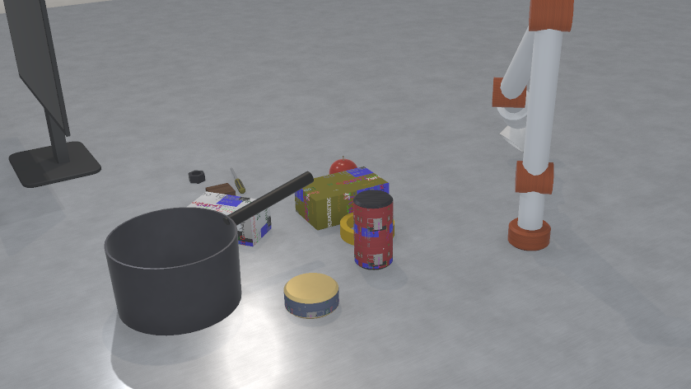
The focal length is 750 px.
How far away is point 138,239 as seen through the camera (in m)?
1.221

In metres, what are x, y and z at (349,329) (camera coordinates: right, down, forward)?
(0.006, 0.199, 1.111)

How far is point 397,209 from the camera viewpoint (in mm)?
1469

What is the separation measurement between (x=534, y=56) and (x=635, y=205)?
18.49 inches

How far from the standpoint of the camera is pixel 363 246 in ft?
4.085

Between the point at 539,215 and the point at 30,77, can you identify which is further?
the point at 30,77

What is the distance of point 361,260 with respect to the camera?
1259 millimetres

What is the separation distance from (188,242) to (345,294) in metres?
0.283

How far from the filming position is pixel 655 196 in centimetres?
149.5

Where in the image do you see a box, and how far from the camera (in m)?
[335,195], 1.389 m

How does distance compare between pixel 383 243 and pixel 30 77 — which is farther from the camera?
pixel 30 77

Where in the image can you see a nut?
[196, 176]

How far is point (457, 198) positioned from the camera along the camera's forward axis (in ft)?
4.954

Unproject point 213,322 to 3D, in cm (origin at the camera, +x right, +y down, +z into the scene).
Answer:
(-19.8, 19.3, 112.7)

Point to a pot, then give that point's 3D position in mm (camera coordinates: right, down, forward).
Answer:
(179, 244), at (-278, 84, 1260)

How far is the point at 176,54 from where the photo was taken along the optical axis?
8.607 ft

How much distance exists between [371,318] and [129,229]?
0.412m

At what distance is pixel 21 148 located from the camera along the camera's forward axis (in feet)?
5.983

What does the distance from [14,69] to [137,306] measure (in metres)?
1.716

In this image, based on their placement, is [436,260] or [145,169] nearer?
[436,260]

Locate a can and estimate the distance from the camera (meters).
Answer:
[311,295], 1.132 meters
